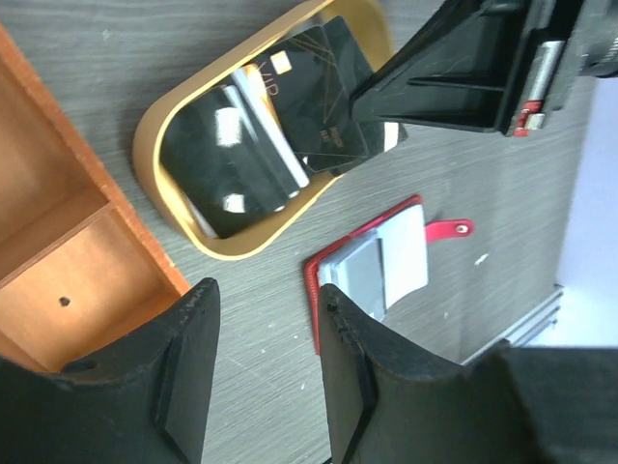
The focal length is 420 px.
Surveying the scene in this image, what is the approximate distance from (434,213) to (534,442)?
1.453 feet

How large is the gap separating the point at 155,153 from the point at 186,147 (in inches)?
1.28

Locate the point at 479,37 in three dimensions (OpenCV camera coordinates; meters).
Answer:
(0.086, -0.098, 0.218)

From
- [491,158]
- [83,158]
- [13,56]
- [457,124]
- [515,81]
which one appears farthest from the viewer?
[491,158]

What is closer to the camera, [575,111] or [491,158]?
[491,158]

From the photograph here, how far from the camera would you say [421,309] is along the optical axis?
494 millimetres

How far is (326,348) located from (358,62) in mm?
190

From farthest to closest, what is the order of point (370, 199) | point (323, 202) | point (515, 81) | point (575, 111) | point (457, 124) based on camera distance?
point (575, 111), point (370, 199), point (323, 202), point (457, 124), point (515, 81)

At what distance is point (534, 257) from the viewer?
0.684m

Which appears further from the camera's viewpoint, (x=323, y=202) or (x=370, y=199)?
(x=370, y=199)

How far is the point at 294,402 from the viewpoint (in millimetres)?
387

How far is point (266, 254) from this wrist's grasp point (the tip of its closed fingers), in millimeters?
171

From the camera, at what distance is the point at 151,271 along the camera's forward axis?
0.836ft

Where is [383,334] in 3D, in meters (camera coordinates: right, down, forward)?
(0.016, 0.023, 0.093)

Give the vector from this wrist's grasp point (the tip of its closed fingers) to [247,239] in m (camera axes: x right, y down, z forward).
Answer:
(-0.024, -0.014, 0.116)

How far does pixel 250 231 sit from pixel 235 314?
7.8 cm

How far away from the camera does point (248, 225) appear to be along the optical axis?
0.893 ft

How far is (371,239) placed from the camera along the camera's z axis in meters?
0.375

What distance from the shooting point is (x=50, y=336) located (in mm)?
223

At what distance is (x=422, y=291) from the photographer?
0.485 metres

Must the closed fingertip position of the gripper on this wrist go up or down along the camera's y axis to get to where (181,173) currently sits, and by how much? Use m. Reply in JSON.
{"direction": "up", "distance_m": 0.053}

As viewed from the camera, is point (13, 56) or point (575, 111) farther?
point (575, 111)

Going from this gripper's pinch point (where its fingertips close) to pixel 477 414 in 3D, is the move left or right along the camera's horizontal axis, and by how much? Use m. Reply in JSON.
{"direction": "right", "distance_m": 0.031}

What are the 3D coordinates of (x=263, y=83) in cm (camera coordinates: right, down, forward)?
(-2.7, -8.5, 23.9)

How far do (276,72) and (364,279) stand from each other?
203mm

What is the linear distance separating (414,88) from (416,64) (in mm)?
13

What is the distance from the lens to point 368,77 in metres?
0.252
